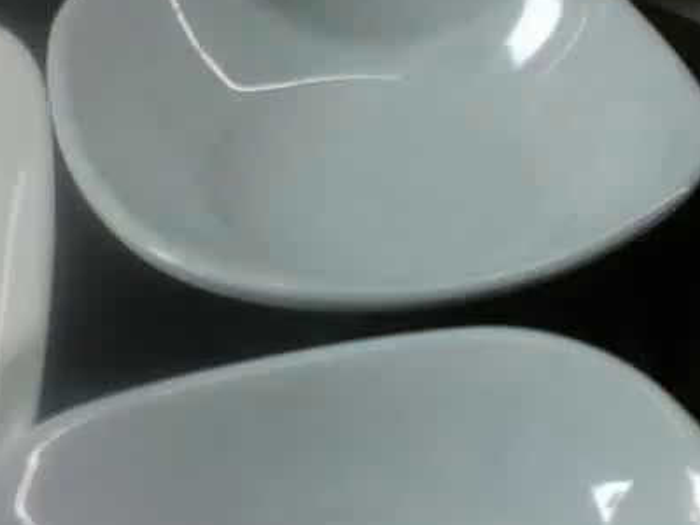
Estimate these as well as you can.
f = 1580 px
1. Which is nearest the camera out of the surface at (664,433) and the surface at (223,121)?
the surface at (664,433)
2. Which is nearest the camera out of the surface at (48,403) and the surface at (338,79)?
the surface at (48,403)
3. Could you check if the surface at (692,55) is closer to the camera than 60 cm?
yes
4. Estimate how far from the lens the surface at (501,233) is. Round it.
32 cm
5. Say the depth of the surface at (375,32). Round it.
36 cm
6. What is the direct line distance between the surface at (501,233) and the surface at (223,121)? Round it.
7 cm
